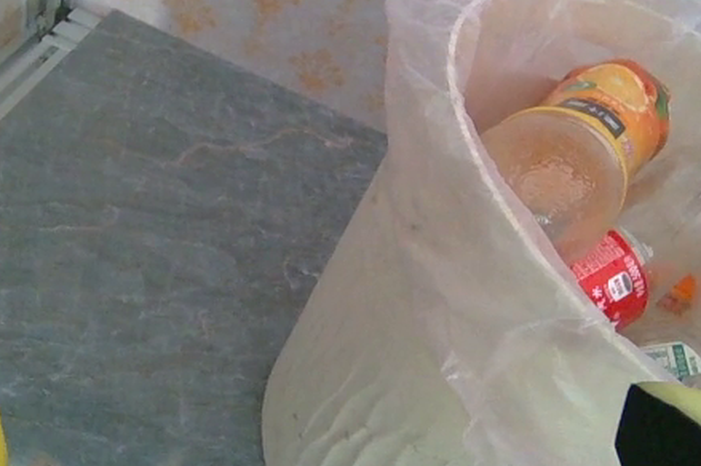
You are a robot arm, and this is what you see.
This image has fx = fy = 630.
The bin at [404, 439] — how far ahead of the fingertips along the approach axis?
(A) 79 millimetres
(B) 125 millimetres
B

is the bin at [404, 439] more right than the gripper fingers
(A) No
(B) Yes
B

